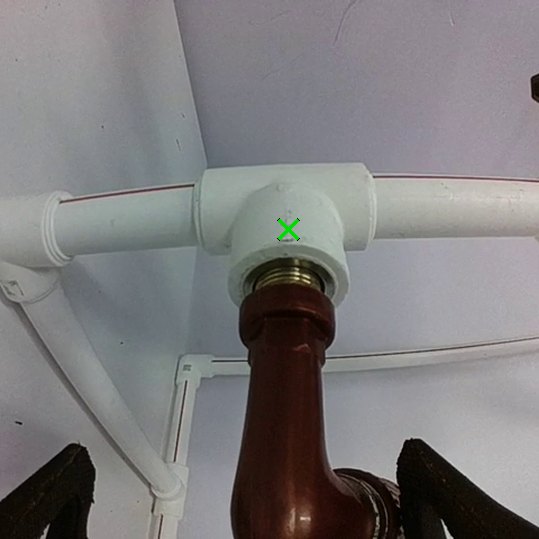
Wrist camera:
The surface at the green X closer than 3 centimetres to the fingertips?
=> no
